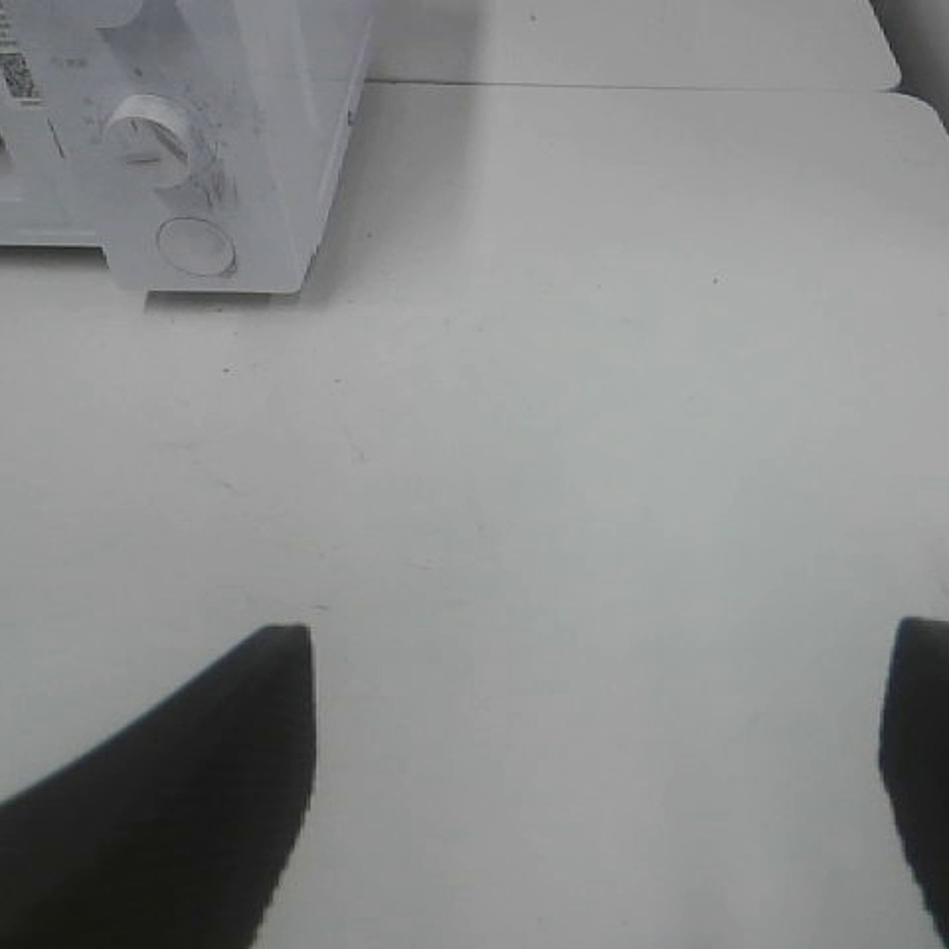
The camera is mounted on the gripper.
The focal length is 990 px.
**What planar nudge makes the fingers point straight at the microwave at pixel <159, 133>? Roughly is fine. Don't use digits.**
Left by eighteen centimetres / up by four centimetres

**Is the fingertip distance to the round button at pixel <194, 246> shorter than 30 centimetres?**
No

**Give me the range from the camera to the microwave at pixel <159, 133>. Roughly is fine. Don't use digits.**
Forty-two centimetres

